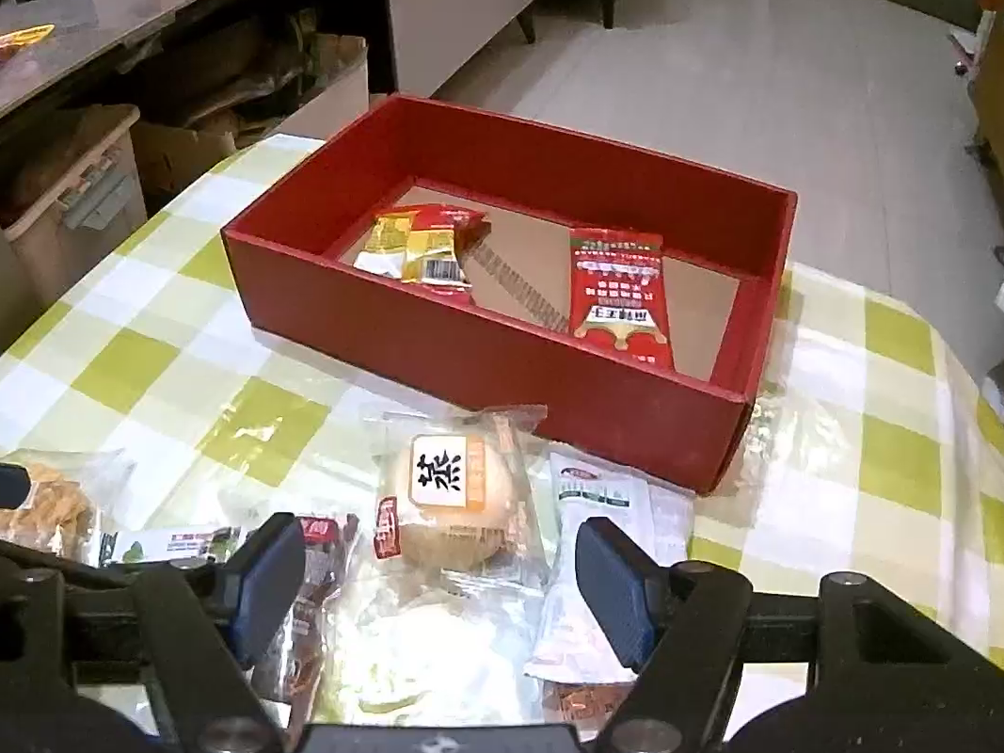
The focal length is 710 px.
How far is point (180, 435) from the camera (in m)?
0.362
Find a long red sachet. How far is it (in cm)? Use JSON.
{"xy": [621, 296], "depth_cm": 39.4}
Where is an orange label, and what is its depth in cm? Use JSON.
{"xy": [460, 496], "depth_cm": 28.6}
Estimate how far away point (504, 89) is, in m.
1.155
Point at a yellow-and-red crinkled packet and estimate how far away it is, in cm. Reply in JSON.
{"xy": [428, 248], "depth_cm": 41.1}
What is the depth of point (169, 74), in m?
0.689
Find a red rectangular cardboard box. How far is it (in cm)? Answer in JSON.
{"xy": [480, 362], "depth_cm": 33.0}
